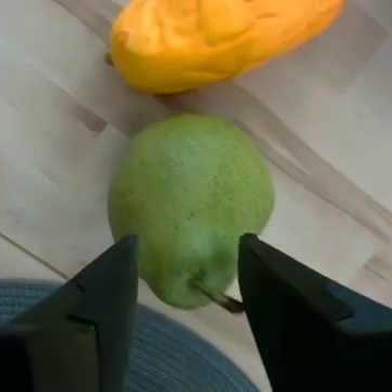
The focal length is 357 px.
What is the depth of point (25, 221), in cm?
20.4
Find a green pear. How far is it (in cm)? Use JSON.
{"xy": [192, 207], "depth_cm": 13.4}
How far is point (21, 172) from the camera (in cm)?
20.1
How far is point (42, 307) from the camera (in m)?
0.07
